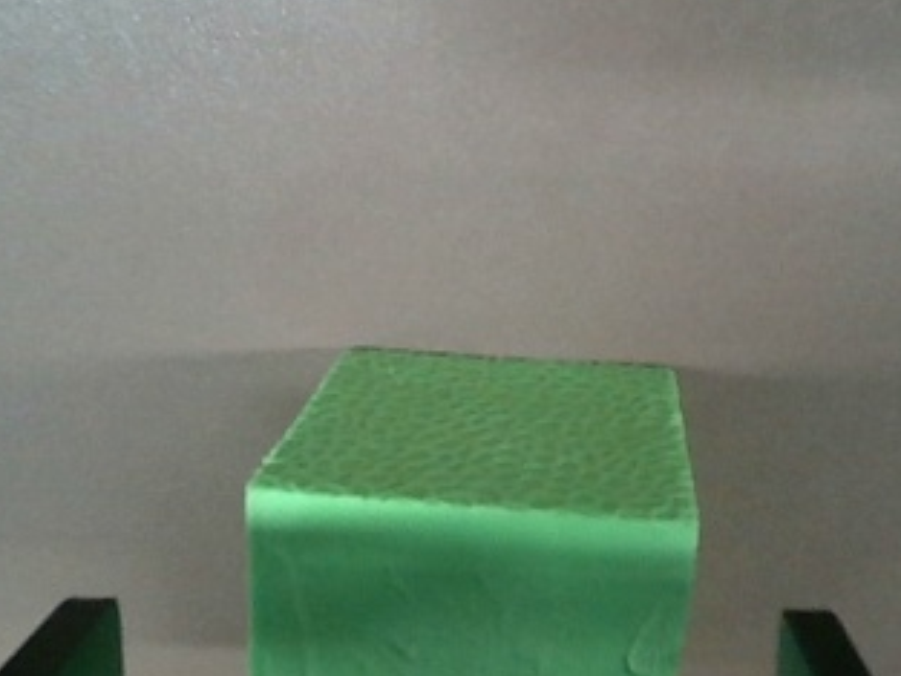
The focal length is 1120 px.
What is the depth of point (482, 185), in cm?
20.0
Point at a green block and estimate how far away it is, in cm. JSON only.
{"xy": [476, 522], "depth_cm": 15.0}
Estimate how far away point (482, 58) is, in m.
0.195
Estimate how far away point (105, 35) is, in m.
0.197
